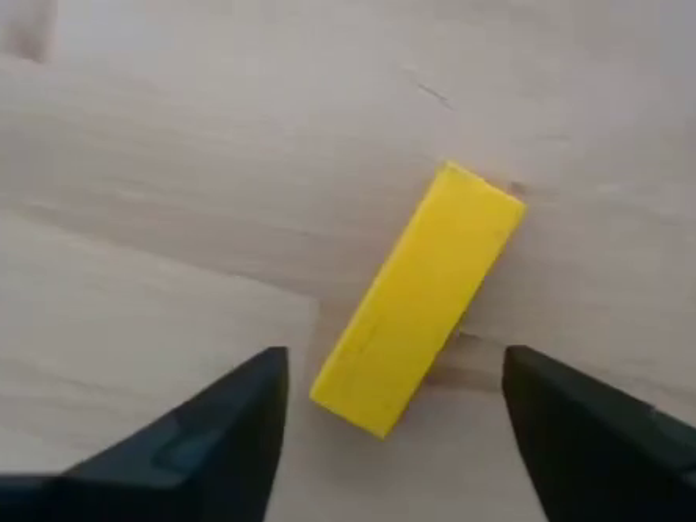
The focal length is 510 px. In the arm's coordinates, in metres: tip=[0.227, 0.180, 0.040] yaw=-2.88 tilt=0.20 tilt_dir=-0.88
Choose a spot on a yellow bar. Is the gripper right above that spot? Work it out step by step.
Yellow bar: pixel (417, 303)
Where the gripper would land: (409, 345)
Offset right in the image ≈ 0.002 m
Offset up in the image ≈ 0.011 m
Image right, in the arm's axes = (cos(yaw), sin(yaw)) = (cos(-2.88), sin(-2.88)) = (-0.966, -0.259)
Image up, in the arm's axes = (-sin(yaw), cos(yaw)) = (0.259, -0.966)
Move = offset right × image right + offset up × image up = 0.002 × (-0.966, -0.259) + 0.011 × (0.259, -0.966) = (0.001, -0.011) m
New position = tip + move = (0.227, 0.180) + (0.001, -0.011) = (0.228, 0.169) m
Length of the move = √(0.001² + (-0.011)²) = 0.011 m
Lined up (within 0.02 m)? 0.011 < 0.02, so yes
